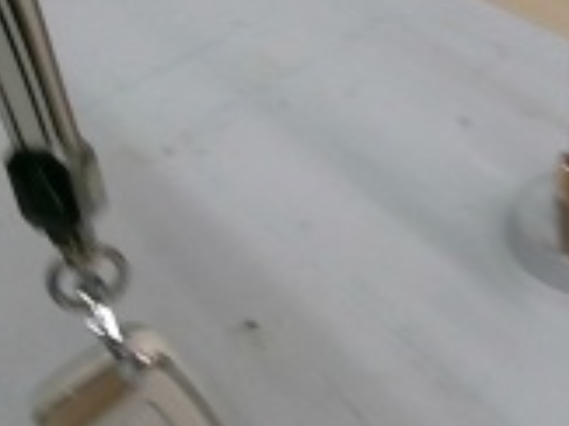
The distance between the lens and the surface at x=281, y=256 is 315 millimeters.
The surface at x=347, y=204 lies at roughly 336 millimeters from the camera.
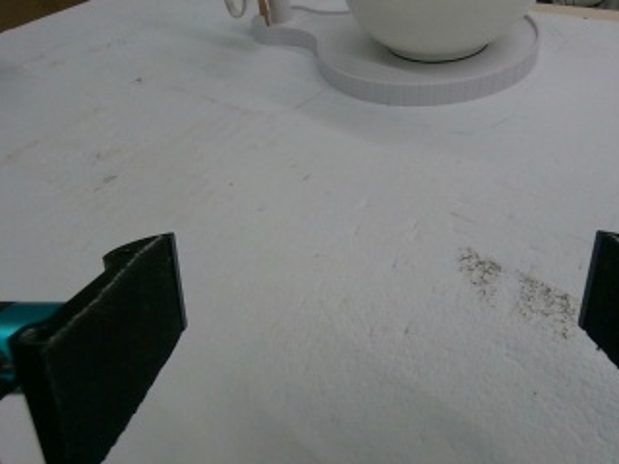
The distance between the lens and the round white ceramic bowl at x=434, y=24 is 247 millimeters.
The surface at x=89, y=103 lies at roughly 353 millimeters from the camera.
